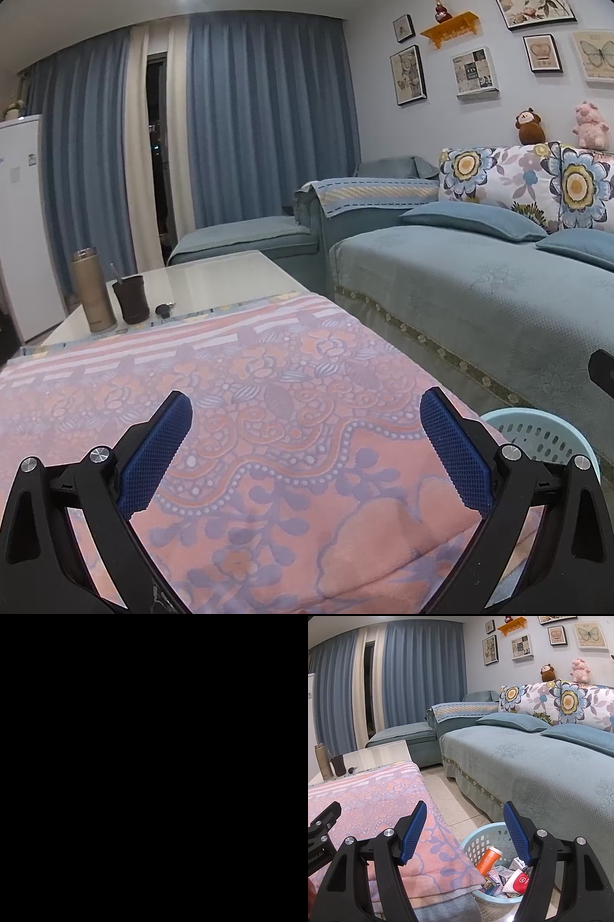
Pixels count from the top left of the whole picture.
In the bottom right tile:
<question>Quick one: depth of the orange bottle at x=487, y=857? A rough figure will do.</question>
<answer>around 40 cm</answer>
<question>Which one is closer up, the basket at x=478, y=841 or the point at x=445, y=717?</question>
<answer>the basket at x=478, y=841</answer>
<question>What's the distance from my viewpoint to the point at x=363, y=666? A rough figure will do.</question>
<answer>around 153 cm</answer>
<question>The point at x=420, y=667 is how far from the camera? A rough figure will do.</question>
<answer>around 194 cm</answer>
<question>Depth reading at the point at x=394, y=723? A rough figure will do.</question>
<answer>around 214 cm</answer>
<question>Next, the distance between the basket at x=478, y=841 and the orange bottle at x=487, y=857. A rough figure will do.</question>
<answer>around 6 cm</answer>
